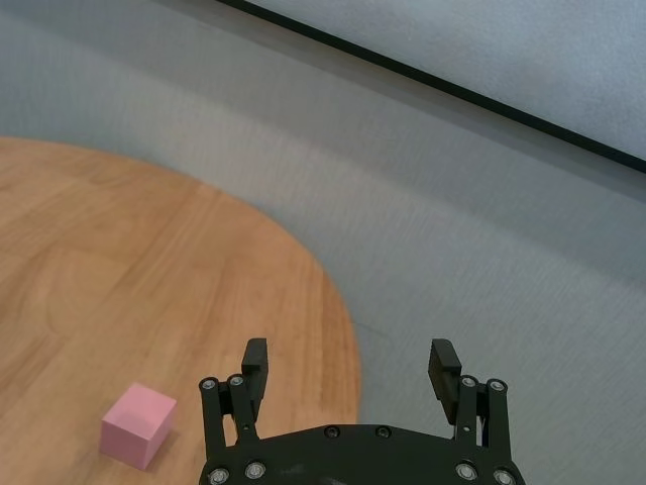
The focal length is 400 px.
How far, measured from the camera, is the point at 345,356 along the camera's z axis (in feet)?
1.239

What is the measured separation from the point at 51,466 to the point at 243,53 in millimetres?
471

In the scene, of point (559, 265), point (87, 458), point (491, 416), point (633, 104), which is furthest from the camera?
point (559, 265)

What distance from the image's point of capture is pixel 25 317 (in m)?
0.296

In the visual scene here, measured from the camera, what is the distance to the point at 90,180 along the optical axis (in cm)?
49.5

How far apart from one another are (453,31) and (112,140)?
0.509 meters

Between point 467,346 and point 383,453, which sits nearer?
point 383,453

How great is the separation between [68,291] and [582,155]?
1.782ft

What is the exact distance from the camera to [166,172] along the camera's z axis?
586 mm

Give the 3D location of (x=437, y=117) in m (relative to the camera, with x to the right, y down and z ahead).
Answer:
(0.138, -0.153, 0.477)

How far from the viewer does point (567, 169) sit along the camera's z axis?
0.460 m

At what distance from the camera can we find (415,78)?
1.460 feet

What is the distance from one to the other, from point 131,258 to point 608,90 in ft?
1.695

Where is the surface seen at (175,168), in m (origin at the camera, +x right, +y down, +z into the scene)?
(-0.225, -0.116, 0.603)

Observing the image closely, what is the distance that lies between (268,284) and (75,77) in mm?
452

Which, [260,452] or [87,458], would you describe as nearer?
[260,452]

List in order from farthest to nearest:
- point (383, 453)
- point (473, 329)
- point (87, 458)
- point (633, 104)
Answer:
1. point (473, 329)
2. point (633, 104)
3. point (87, 458)
4. point (383, 453)

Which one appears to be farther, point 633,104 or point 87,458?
point 633,104

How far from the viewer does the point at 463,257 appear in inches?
21.10

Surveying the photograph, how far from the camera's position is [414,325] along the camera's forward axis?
59.8 cm

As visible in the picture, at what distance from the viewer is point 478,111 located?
1.517ft

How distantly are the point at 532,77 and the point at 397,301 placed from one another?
0.332 metres

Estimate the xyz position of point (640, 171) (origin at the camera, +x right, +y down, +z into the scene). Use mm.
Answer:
(338, -78, 420)
